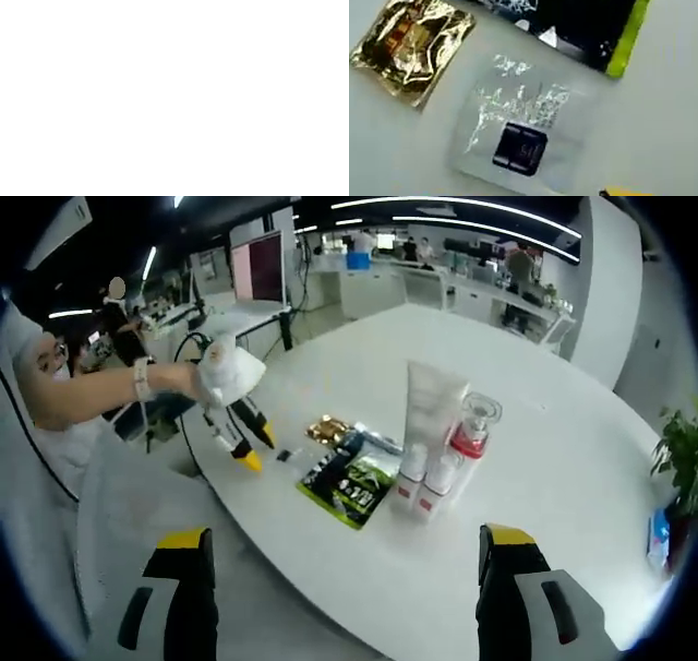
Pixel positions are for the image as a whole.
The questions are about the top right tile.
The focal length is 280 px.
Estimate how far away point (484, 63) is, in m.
0.15
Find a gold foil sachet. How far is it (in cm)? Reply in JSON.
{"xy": [409, 34], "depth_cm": 15.5}
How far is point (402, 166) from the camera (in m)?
0.13
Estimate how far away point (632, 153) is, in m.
0.13
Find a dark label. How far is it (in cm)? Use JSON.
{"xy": [516, 133], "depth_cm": 13.5}
